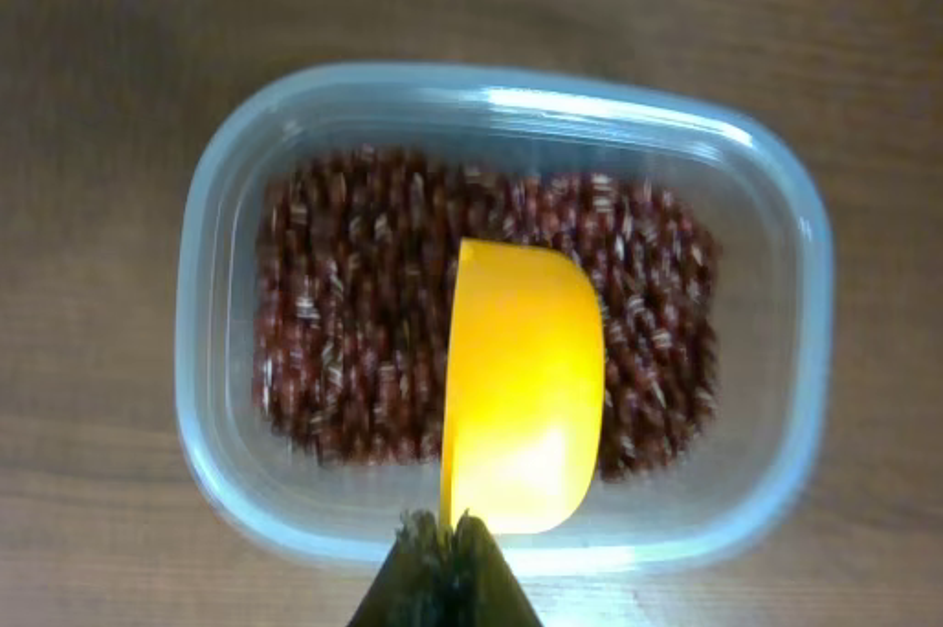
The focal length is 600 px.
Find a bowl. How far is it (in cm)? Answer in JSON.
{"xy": [518, 121], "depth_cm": 15.1}
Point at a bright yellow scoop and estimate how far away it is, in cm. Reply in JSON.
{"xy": [525, 360], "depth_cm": 11.1}
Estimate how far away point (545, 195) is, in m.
0.177
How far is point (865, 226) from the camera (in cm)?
24.0
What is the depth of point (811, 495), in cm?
23.9
